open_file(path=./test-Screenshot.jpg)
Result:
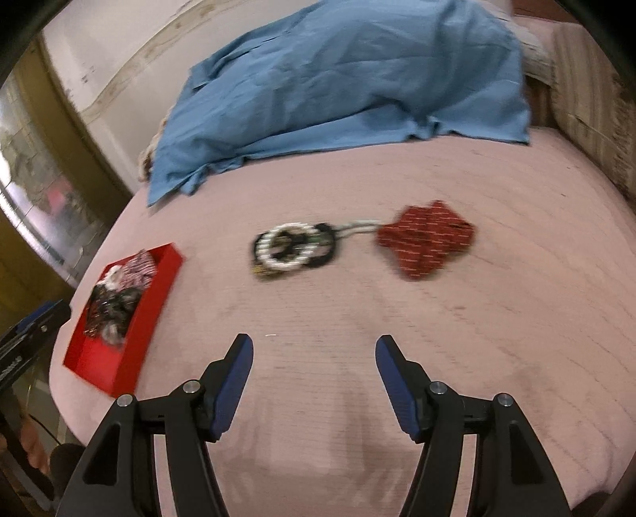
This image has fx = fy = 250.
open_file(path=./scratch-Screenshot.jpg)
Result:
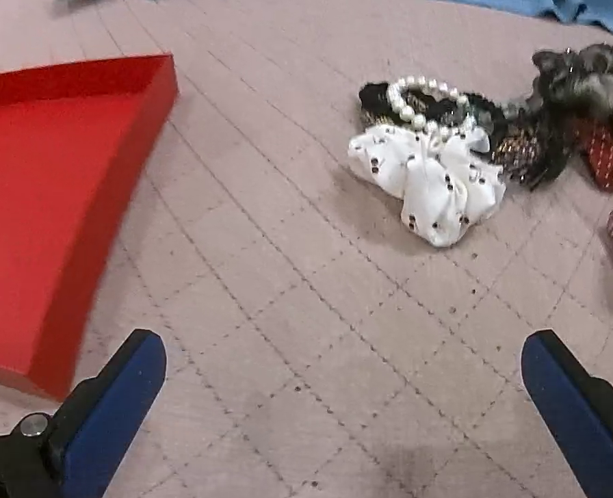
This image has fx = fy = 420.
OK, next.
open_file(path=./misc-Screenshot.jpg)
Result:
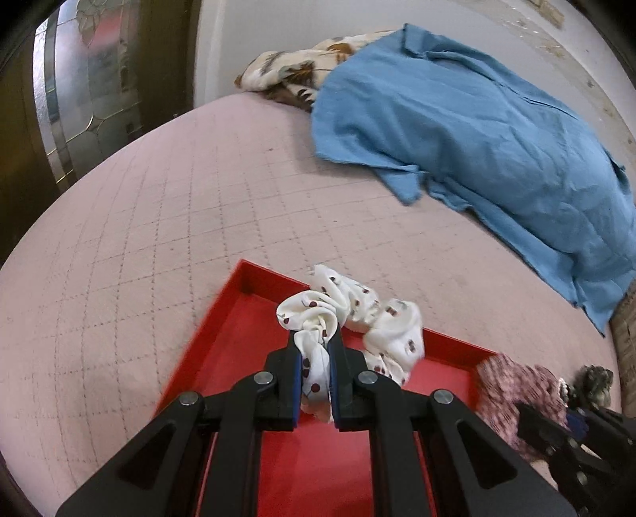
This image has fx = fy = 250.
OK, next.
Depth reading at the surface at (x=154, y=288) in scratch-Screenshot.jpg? around 7.9in
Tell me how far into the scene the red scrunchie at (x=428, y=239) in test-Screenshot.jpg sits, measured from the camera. around 8.0in
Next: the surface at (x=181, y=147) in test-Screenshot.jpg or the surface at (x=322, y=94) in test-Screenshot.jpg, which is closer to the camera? the surface at (x=322, y=94) in test-Screenshot.jpg
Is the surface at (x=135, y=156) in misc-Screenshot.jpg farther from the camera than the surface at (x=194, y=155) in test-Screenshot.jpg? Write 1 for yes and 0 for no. 0
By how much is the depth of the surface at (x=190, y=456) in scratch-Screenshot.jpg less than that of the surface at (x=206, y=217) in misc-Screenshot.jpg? 3.0in
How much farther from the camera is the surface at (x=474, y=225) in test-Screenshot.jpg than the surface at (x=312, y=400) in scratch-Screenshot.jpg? 2.2in
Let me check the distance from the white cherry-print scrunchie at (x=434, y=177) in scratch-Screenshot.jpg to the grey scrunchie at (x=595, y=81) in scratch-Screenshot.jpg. around 6.0in
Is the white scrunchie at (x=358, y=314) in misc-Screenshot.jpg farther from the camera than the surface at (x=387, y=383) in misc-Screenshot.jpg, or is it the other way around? the white scrunchie at (x=358, y=314) in misc-Screenshot.jpg
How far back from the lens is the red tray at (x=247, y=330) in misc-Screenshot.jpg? around 6.4in
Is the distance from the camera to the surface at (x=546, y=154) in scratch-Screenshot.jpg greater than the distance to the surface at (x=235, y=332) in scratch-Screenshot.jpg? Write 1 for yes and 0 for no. 1
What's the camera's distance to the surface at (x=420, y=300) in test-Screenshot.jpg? around 7.8in
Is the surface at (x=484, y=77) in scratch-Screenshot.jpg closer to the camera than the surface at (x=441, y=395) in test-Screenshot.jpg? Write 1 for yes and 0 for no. 0
